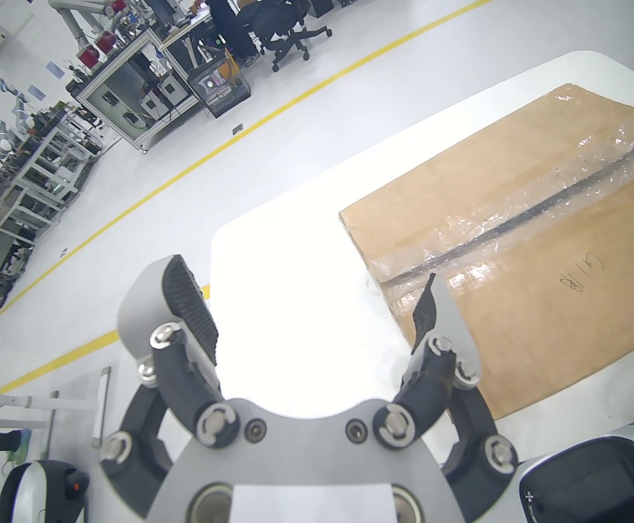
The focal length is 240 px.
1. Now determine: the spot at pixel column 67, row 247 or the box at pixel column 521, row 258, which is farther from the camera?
the spot at pixel column 67, row 247
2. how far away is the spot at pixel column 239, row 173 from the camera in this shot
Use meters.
approx. 1.842m
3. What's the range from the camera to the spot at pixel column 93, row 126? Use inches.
approx. 174.5in
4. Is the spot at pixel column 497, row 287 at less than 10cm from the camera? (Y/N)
N
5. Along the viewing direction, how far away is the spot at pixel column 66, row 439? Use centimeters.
approx. 132.0cm
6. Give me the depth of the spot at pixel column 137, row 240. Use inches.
approx. 79.7in
